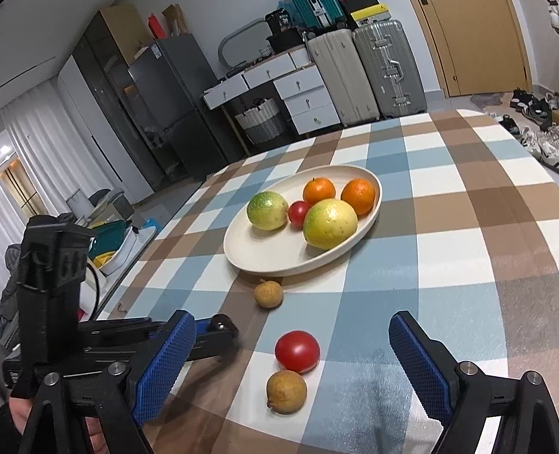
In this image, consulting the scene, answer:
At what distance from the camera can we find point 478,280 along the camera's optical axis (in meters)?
0.16

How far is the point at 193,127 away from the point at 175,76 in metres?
0.54

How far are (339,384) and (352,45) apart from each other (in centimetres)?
190.8

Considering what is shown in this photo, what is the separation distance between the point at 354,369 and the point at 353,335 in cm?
2.8

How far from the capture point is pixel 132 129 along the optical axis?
256.1cm

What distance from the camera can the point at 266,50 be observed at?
2.11 meters

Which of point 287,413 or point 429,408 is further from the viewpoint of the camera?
point 287,413

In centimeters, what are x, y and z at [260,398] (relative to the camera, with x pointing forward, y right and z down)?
(16.6, -1.6, 12.7)

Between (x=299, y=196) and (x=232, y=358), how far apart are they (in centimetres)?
23.4

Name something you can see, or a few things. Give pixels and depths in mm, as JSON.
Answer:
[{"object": "longan", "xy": [286, 390], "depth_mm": 141}, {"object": "tomato", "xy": [296, 351], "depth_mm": 162}]

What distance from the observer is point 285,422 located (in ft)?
0.47

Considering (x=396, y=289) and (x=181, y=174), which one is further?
(x=181, y=174)

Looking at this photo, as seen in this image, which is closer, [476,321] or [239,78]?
[476,321]

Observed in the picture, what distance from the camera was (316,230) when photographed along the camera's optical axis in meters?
0.23

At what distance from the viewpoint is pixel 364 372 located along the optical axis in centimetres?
15.1

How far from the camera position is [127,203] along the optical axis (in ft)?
5.84

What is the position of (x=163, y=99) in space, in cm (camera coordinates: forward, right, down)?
(212.0, -110.8, -122.9)

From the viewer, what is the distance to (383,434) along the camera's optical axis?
110mm
